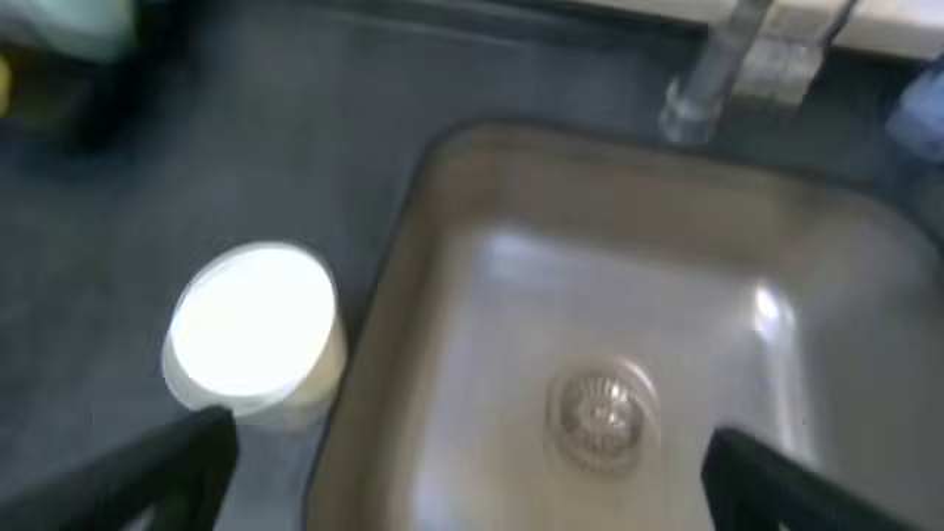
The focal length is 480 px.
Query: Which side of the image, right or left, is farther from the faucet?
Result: left
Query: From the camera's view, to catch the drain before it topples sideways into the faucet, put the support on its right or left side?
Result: right
